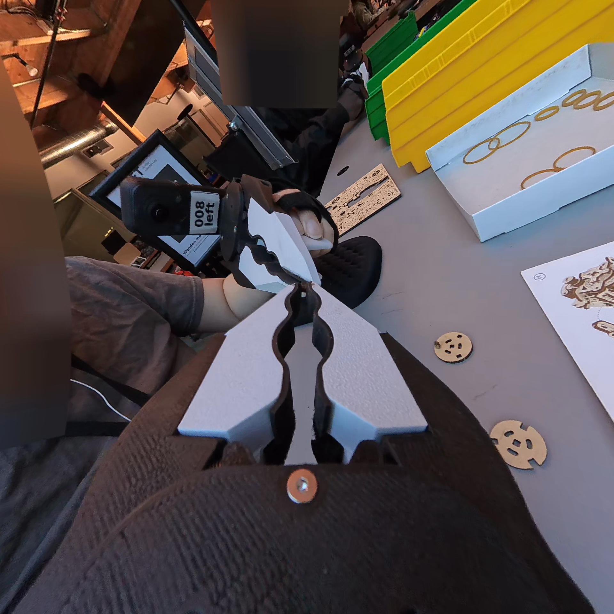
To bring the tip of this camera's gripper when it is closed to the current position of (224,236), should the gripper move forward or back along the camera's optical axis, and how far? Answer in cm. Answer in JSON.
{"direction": "forward", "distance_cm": 10.1}

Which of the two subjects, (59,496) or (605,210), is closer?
(605,210)

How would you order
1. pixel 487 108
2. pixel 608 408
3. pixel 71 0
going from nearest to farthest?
pixel 608 408 → pixel 487 108 → pixel 71 0

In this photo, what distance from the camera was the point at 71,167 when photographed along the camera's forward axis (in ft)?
15.659

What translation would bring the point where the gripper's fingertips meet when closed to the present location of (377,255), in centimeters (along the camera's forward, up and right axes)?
(16.4, 5.0, 8.8)

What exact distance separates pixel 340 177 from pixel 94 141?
645.7 cm

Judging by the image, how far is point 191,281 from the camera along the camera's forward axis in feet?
1.526

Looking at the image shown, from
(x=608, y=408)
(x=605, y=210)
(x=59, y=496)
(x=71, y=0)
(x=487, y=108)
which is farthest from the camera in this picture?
(x=71, y=0)

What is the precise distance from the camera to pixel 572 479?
0.409 ft

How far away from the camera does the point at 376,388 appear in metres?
0.075

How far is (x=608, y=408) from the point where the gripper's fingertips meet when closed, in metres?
0.166

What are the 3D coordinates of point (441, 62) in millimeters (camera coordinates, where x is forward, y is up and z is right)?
(430, 408, 225)

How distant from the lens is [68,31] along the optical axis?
11.036 ft

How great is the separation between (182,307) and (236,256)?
256mm

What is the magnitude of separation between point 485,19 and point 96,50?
242.60 inches

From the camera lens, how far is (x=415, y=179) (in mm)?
392

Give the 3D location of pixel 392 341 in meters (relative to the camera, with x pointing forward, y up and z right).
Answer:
(0.092, -0.012, 0.031)

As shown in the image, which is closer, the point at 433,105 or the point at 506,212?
the point at 506,212

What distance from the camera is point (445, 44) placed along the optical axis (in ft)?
1.367

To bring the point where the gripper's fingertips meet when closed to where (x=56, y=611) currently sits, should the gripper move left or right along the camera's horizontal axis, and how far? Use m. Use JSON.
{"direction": "left", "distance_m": 0.035}

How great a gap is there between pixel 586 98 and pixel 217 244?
2.631 feet

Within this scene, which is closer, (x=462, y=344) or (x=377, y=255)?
(x=462, y=344)

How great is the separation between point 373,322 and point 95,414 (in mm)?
326

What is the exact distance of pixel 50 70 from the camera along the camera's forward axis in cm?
387.6

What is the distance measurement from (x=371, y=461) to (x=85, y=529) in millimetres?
57

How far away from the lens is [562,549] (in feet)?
0.375

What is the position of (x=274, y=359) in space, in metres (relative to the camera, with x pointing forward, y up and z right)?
(0.085, -0.017, -0.011)
